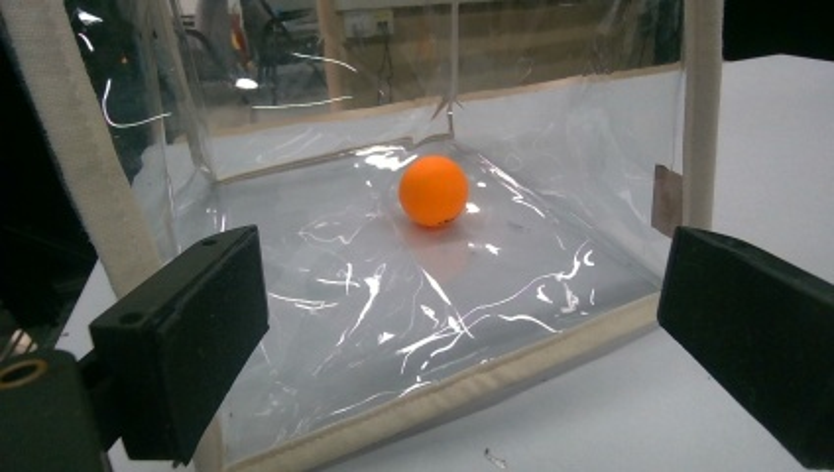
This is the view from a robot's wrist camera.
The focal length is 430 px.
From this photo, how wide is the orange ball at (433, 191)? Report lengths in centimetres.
4.1
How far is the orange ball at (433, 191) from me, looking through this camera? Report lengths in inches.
9.5
